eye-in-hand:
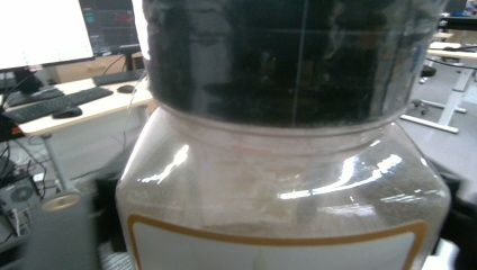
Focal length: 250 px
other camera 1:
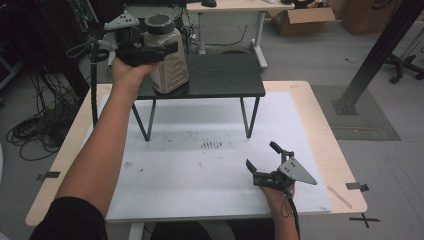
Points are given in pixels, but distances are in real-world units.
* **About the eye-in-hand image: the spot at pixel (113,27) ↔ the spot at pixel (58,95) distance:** 0.48 meters
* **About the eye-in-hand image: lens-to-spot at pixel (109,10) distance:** 1.33 meters
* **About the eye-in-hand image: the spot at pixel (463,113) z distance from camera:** 2.77 meters
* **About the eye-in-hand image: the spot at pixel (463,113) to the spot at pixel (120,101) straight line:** 3.53 meters
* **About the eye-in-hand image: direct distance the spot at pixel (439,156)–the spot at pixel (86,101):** 2.53 meters
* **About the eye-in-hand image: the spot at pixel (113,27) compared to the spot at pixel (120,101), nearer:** the spot at pixel (120,101)
